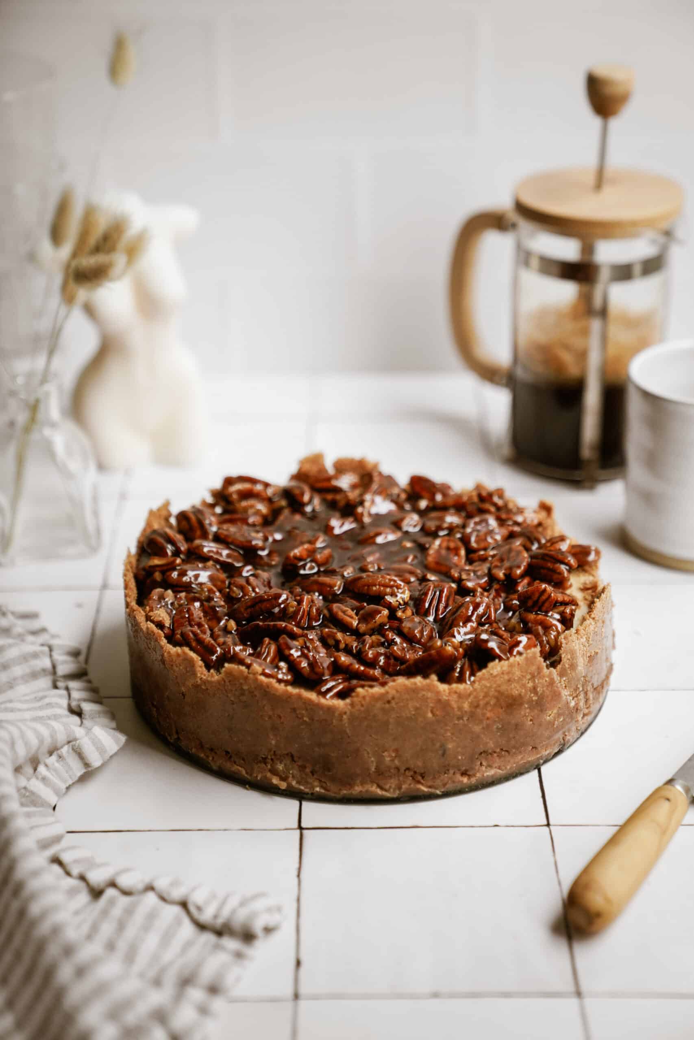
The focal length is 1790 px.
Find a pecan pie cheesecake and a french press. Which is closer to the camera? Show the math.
Pecan pie cheesecake: pixel (366, 634), depth ~ 78.1 cm
French press: pixel (575, 300), depth ~ 98.8 cm
Depths: 78.1 < 98.8
Closer: pecan pie cheesecake
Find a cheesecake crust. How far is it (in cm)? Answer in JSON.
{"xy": [374, 716], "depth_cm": 74.2}
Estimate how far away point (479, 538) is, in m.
0.843
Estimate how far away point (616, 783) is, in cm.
78.9
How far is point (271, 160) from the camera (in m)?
1.117
